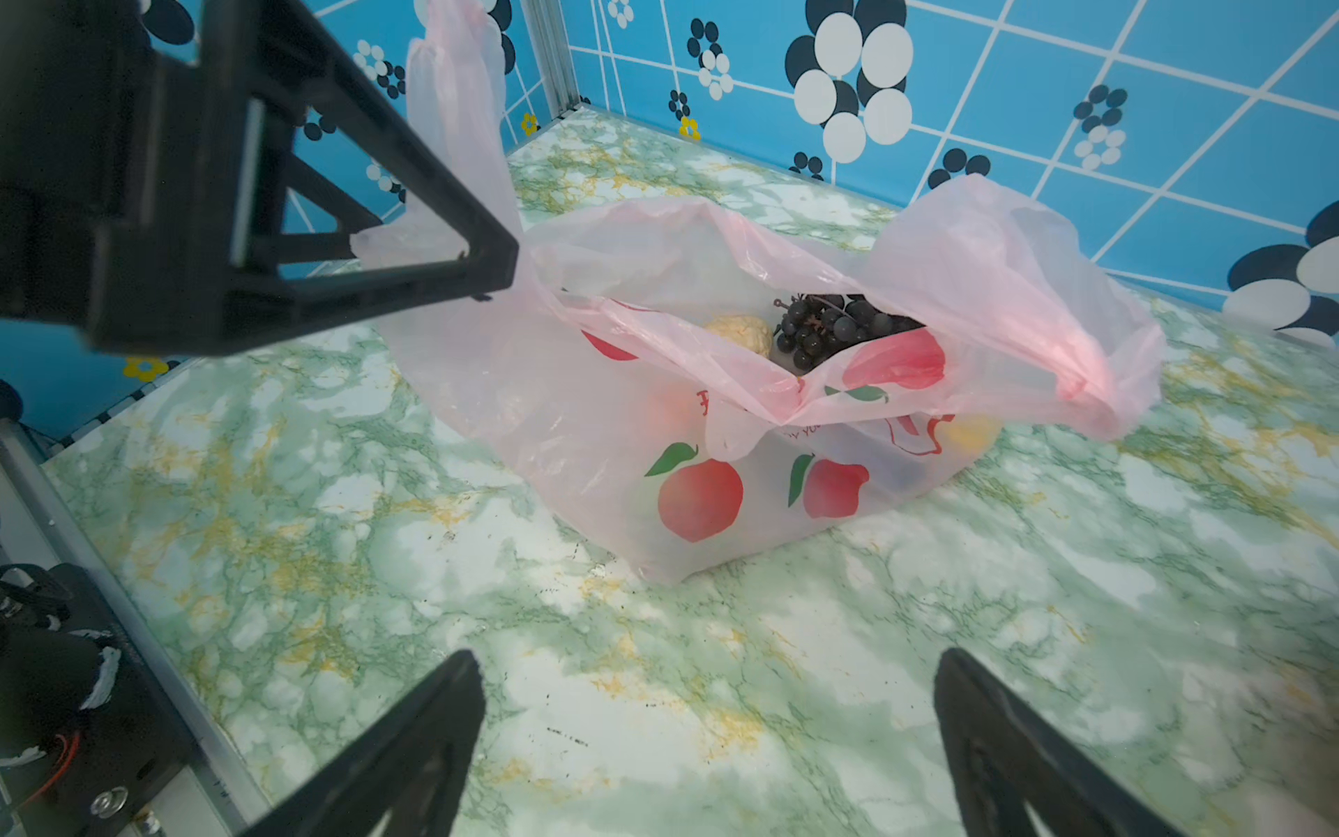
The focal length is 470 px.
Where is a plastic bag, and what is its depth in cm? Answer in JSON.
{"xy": [1039, 341], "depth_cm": 14.8}
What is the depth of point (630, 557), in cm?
32.7
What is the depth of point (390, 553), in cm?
35.3
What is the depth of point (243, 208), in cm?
8.8
